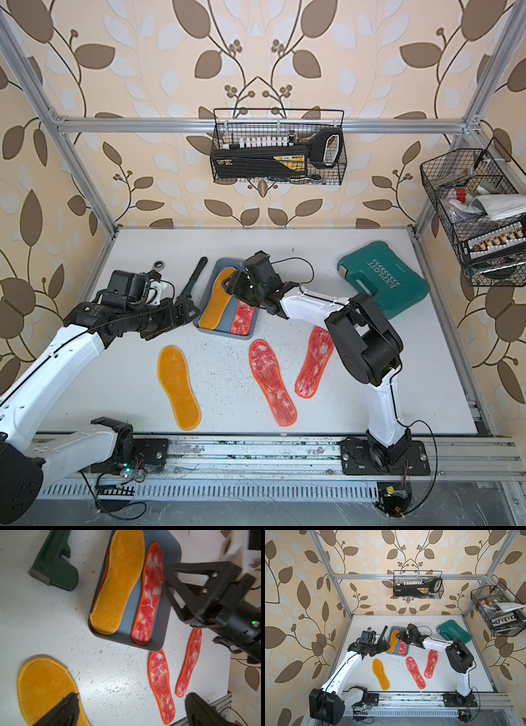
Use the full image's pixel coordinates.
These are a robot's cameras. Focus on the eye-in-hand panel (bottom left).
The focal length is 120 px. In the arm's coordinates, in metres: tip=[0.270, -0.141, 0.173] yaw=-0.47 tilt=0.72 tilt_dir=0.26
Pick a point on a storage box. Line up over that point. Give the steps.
Storage box: at (174, 551)
Going straight down, the gripper lands at: (88, 659)
Gap right in the picture ≈ 0.215 m
Gap up in the picture ≈ 0.253 m
Picture right, in the arm's axes = (cos(yaw), sin(yaw)) = (cos(-0.47), sin(-0.47)) = (0.892, -0.453)
Picture up, in the arm's axes = (-sin(yaw), cos(yaw)) = (0.453, 0.892)
Move = gap right × picture right + gap up × picture up = 0.215 × (0.892, -0.453) + 0.253 × (0.453, 0.892) = (0.306, 0.128) m
Goal = tip + move = (0.270, -0.141) + (0.306, 0.128) = (0.576, -0.013) m
Distance to move = √(0.306² + 0.128²) = 0.332 m
Already lined up (within 0.02 m)? 0.332 ≥ 0.02, so no
